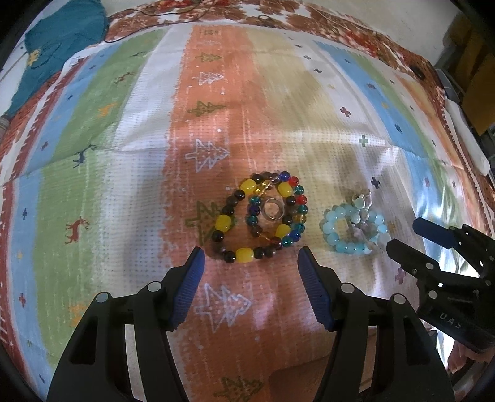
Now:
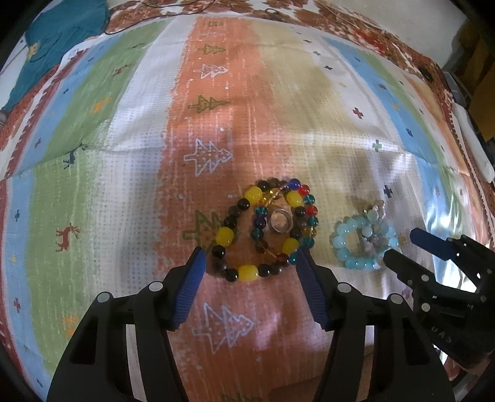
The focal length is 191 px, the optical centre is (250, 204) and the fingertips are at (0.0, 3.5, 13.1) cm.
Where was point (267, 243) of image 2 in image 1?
[262, 228]
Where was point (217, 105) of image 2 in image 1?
[214, 109]
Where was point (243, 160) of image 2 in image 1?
[238, 157]
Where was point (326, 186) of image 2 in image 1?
[315, 178]
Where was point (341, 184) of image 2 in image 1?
[328, 176]
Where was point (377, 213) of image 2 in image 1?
[364, 201]
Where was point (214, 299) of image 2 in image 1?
[214, 280]
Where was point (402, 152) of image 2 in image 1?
[389, 146]
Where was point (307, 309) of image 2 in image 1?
[302, 290]
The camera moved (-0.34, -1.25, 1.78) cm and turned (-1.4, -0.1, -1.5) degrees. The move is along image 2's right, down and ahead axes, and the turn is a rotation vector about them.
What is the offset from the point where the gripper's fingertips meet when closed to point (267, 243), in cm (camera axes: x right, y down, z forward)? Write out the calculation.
In image 1: (262, 228)
Lens distortion: too large to triangulate
Depth ~ 13.9 cm
Right of the camera = (x - centre x) * depth / focal length = (267 - 250) * 13.9 / 191 = 1.2 cm
Down from the camera = (y - centre y) * depth / focal length = (243 - 204) * 13.9 / 191 = 2.8 cm
Offset = (right, down, depth) - fingertips = (1.2, 2.8, 13.9) - (0.0, 3.5, 13.1) = (1.2, -0.7, 0.8) cm
Between the fingers? maybe
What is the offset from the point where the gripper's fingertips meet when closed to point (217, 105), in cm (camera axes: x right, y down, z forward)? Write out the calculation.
In image 1: (214, 109)
Lens distortion: too large to triangulate
Depth ~ 17.4 cm
Right of the camera ~ -3.4 cm
Down from the camera ~ -10.0 cm
Offset = (right, down, depth) - fingertips = (-3.4, -10.0, 17.4) - (0.0, 3.5, 13.1) = (-3.4, -13.5, 4.3) cm
Between the fingers? no
